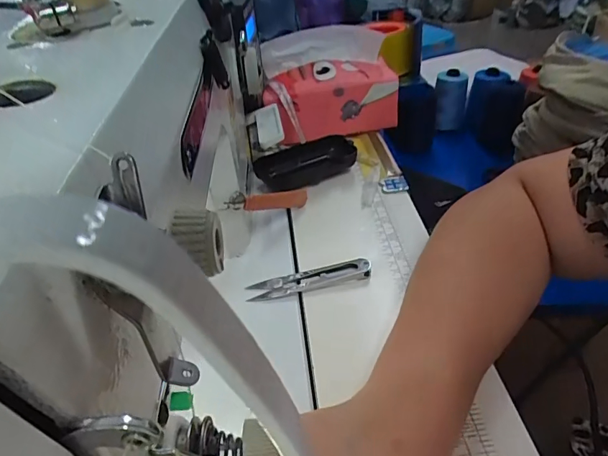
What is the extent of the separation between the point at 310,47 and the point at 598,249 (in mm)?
383

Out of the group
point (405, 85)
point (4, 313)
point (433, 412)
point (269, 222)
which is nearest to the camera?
point (4, 313)

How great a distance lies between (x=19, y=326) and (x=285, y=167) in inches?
16.37

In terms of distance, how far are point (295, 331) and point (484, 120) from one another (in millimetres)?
700

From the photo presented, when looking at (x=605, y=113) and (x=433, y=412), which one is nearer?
(x=433, y=412)

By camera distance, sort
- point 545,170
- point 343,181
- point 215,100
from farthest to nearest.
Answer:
point 343,181 → point 545,170 → point 215,100

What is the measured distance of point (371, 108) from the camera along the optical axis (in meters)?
0.538

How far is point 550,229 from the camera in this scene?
30.2 centimetres

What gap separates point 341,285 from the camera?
358mm

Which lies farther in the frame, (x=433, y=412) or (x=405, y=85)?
(x=405, y=85)

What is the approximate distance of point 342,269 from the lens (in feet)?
1.205

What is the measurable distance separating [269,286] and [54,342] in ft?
0.940

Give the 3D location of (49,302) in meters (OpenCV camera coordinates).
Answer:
(-0.047, 0.014, 0.081)

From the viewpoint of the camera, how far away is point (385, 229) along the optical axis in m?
0.414

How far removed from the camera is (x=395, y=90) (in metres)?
0.533

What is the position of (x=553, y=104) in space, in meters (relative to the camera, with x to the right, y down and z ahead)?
(0.295, -0.146, 0.522)

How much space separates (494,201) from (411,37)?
0.398 metres

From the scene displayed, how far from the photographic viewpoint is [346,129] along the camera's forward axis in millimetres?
547

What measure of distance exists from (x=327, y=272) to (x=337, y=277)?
0.034 feet

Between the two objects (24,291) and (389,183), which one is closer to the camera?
(24,291)

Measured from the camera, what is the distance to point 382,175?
480mm

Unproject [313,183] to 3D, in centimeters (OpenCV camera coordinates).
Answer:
(1.1, -4.9, 48.8)

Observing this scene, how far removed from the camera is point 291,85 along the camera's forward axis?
1.725 ft
